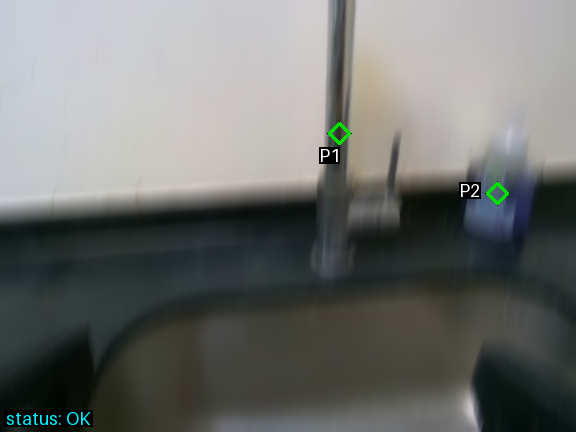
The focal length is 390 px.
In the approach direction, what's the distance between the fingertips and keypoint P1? Estimated 26.2 centimeters.
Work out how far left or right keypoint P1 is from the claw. That's 3.0 centimeters right.
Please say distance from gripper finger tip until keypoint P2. I estimate 35.9 centimeters.
